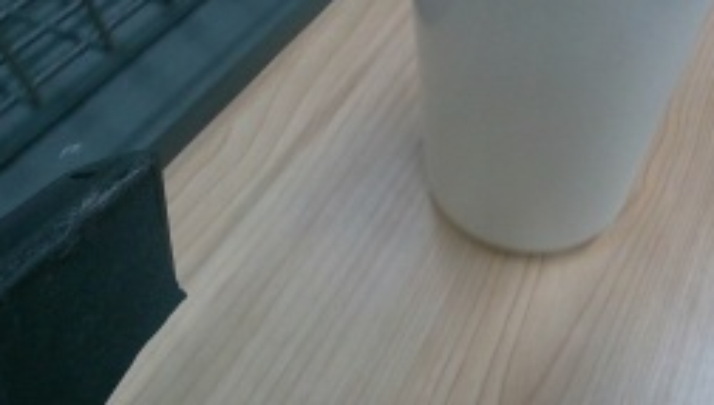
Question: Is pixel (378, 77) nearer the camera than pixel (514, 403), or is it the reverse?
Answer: Pixel (514, 403)

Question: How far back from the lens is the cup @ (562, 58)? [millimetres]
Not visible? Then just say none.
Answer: 120 mm

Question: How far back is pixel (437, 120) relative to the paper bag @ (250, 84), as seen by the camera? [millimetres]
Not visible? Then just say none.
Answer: none

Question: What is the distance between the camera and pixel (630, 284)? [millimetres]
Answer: 177 mm

